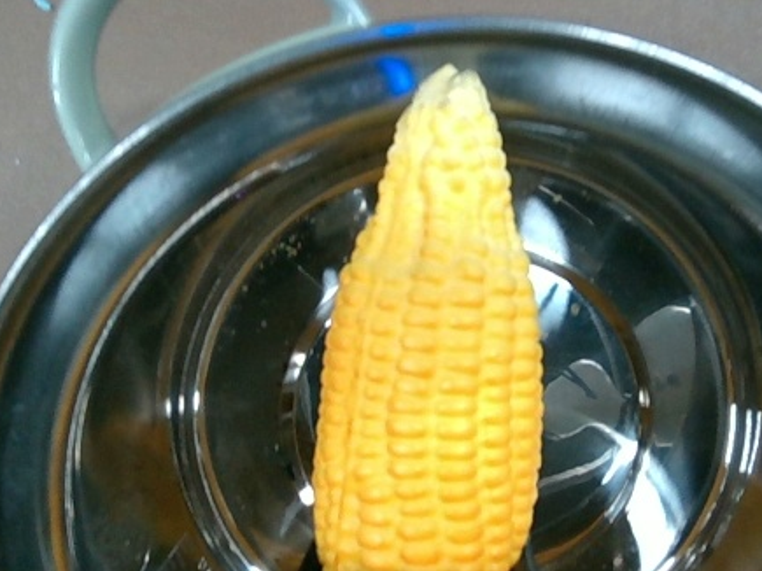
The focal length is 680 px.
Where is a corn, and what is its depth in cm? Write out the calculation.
Location: (431, 394)
Edge pixels: (323, 394), (542, 401)
Size in the image = √((542 − 323)² + (401 − 394)²) = 219 px
True size ≈ 4.0 cm
Depth = focal length × true size / size in the image = 680 × 4.0 / 219 = 12.4 cm
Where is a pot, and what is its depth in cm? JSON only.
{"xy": [687, 398], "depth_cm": 27.3}
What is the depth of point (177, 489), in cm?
22.1
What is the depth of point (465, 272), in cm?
11.7
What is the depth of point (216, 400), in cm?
22.8
